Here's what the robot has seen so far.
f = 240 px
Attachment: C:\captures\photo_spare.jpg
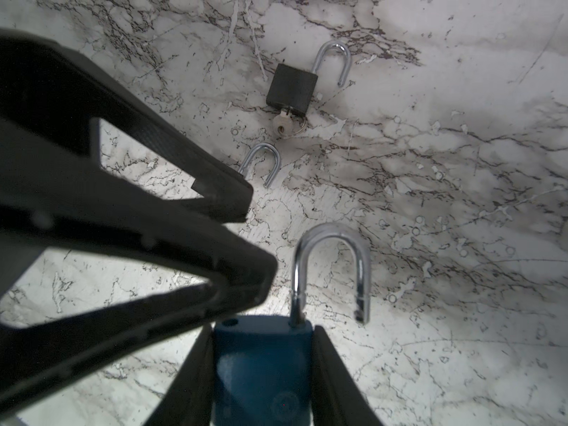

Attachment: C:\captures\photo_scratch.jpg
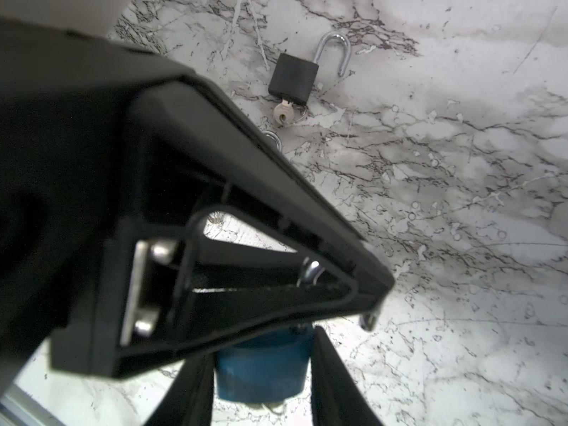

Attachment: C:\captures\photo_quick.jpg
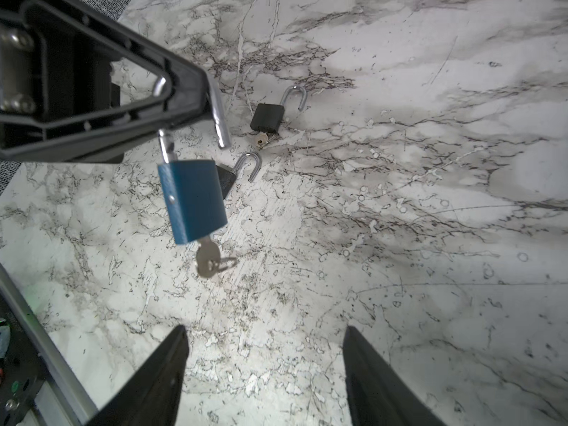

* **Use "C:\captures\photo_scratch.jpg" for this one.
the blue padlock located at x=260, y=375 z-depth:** 80 mm
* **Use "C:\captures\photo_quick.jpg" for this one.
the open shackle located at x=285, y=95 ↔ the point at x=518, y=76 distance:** 200 mm
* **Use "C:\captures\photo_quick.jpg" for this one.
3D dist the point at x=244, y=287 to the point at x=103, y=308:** 177 mm
